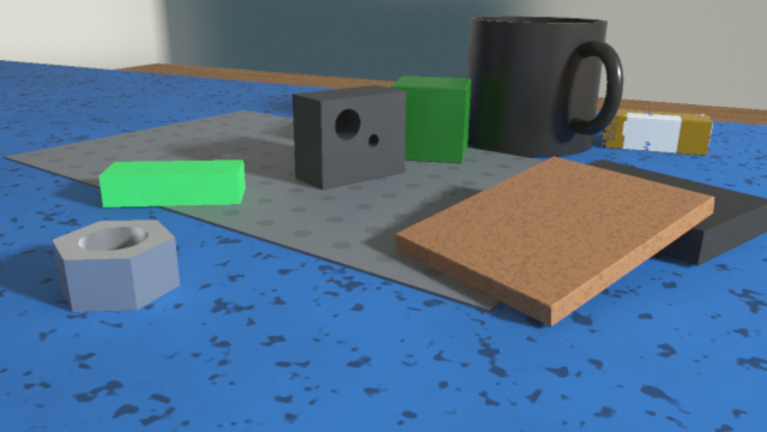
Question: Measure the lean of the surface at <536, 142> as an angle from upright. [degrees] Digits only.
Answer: 0

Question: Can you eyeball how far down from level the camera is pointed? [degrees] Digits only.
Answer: 20

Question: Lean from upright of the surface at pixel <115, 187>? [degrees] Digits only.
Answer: 0

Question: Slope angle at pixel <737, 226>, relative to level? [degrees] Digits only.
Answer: 90

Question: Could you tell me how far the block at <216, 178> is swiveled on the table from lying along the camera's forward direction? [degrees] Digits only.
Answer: 84

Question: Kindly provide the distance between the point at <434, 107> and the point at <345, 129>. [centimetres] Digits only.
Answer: 7

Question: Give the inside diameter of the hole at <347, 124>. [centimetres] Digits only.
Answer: 2

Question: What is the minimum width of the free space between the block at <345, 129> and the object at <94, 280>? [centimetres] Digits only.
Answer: 12

